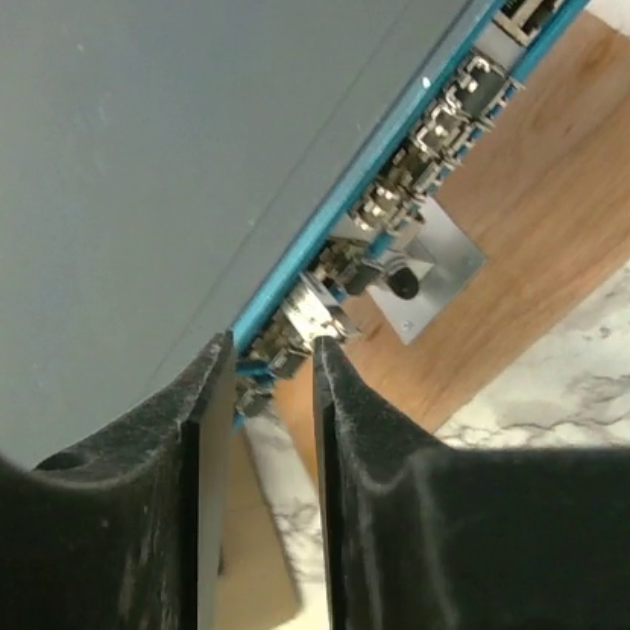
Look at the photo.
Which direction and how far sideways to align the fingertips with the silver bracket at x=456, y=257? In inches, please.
About 5.1 inches to the right, I think.

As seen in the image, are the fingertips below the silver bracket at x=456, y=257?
Yes.

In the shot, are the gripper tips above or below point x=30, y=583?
In the shot, the gripper tips are above point x=30, y=583.

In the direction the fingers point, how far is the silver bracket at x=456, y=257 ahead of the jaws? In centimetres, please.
The silver bracket at x=456, y=257: 22.7 centimetres.

